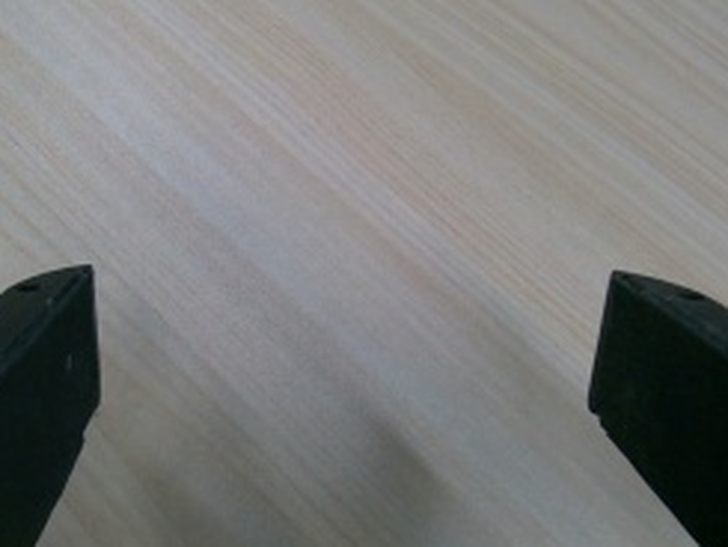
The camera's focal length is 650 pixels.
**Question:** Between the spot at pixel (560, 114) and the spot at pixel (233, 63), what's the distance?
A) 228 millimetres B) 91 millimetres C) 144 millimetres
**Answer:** B

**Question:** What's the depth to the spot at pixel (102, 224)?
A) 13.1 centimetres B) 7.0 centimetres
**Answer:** A

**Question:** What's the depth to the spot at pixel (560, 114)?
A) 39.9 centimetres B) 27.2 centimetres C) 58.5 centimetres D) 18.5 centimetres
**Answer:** D

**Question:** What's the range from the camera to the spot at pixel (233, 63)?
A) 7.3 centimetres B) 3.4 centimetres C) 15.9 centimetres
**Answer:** C

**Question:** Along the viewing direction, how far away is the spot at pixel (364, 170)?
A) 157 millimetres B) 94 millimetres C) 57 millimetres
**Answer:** A

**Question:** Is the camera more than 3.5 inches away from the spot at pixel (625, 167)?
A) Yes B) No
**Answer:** A

